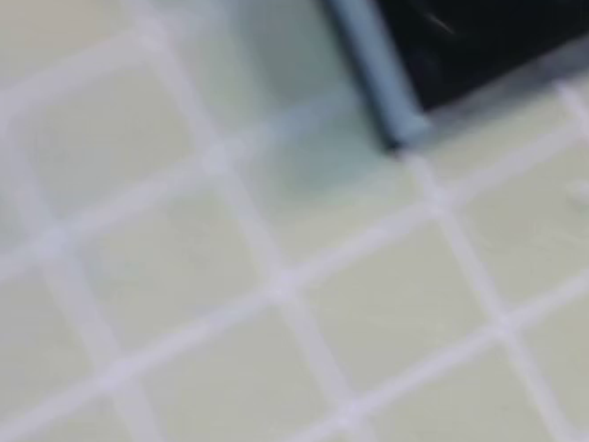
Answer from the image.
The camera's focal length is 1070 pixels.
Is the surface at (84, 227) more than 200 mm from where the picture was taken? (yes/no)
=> yes
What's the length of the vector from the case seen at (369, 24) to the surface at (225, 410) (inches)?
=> 4.3 in
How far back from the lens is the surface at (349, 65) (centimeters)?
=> 30.6 cm
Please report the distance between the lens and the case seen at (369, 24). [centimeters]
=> 27.8 cm
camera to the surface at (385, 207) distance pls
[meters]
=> 0.299 m
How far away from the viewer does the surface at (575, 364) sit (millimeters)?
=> 293 mm
